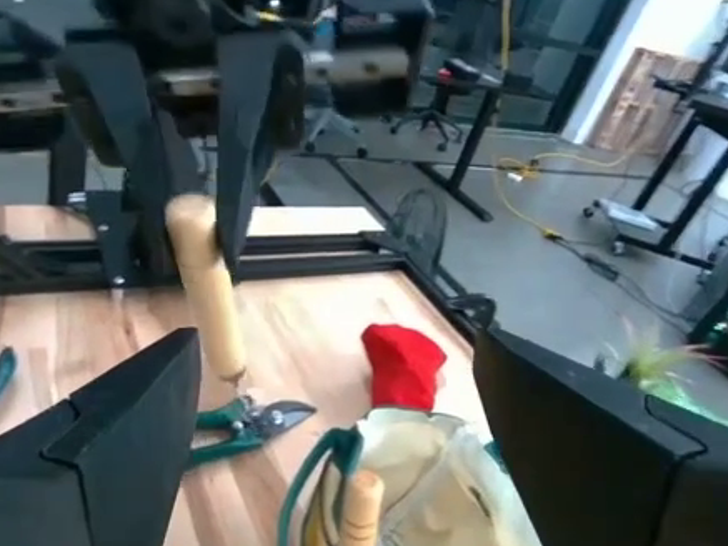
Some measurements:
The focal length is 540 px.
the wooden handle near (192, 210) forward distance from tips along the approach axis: 0.068 metres
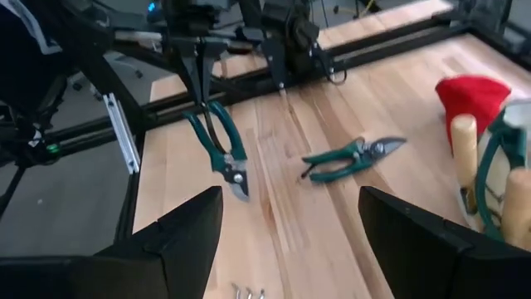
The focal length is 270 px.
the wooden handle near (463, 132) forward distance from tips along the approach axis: 0.108 metres
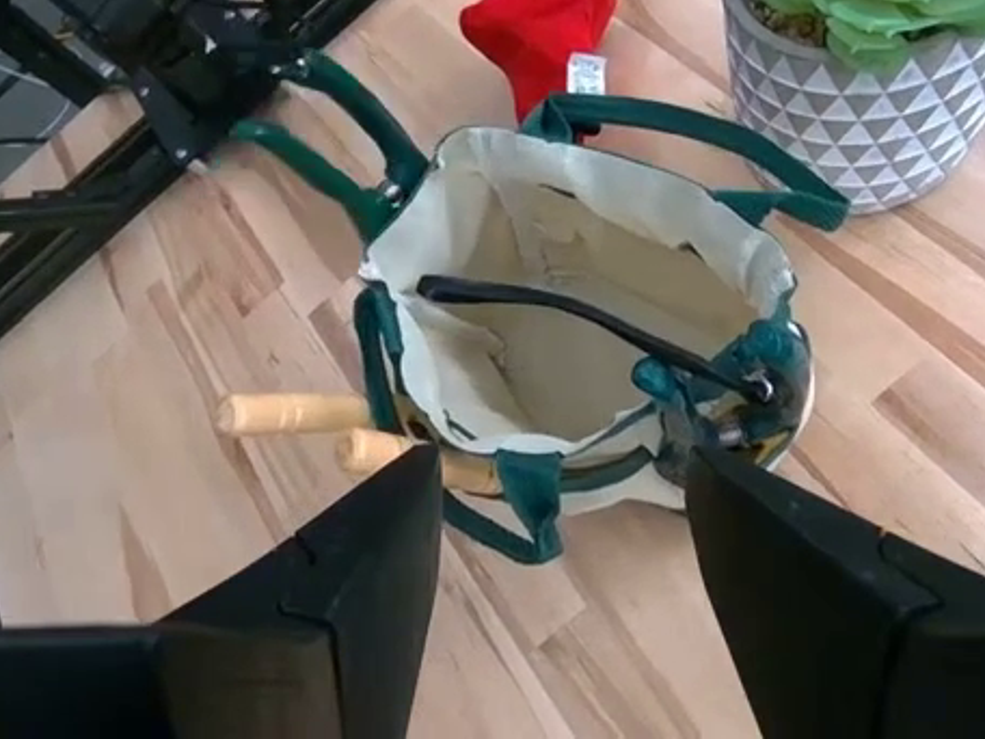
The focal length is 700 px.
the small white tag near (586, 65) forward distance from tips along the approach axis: 0.354 metres
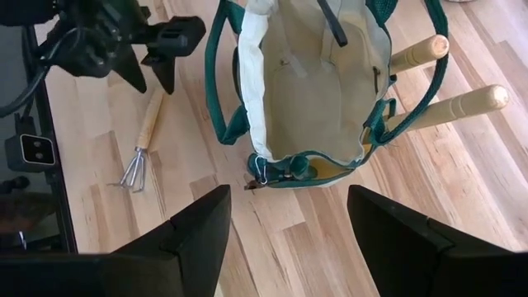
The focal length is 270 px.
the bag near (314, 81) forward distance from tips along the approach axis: 0.290 metres
